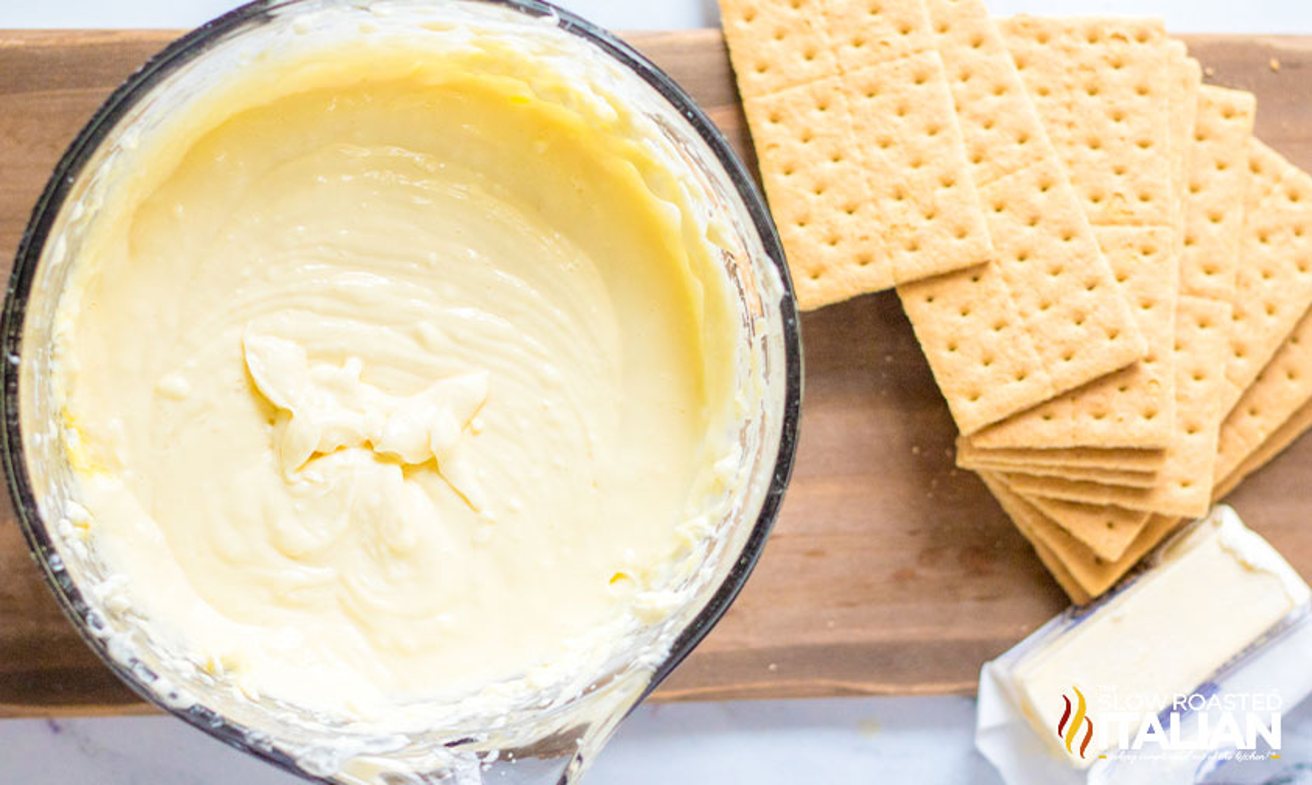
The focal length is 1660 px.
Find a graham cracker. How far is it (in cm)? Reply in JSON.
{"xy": [1118, 204], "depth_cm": 49.0}
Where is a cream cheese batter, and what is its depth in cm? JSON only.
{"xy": [397, 374], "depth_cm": 44.3}
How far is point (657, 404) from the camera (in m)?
0.46
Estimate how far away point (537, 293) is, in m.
0.45
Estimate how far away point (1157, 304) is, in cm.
48.9
